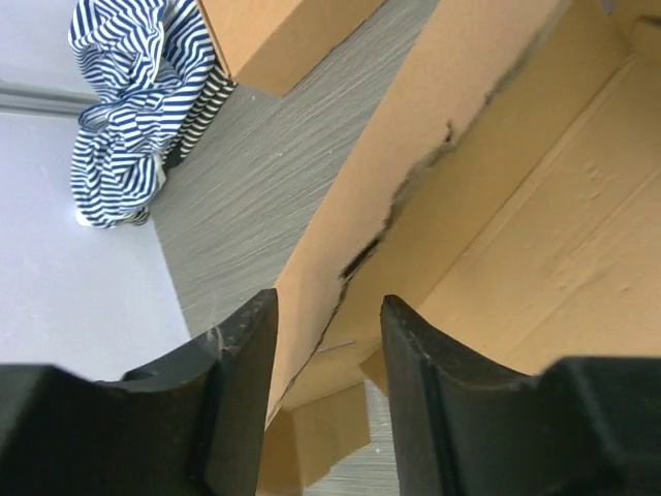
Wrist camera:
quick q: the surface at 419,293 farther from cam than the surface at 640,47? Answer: Yes.
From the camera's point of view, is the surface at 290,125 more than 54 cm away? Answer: No.
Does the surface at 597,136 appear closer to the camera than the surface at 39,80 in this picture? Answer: Yes.
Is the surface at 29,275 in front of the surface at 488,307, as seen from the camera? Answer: No.
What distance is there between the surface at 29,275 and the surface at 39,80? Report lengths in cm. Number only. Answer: 27.1
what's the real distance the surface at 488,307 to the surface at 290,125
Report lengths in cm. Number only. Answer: 25.5
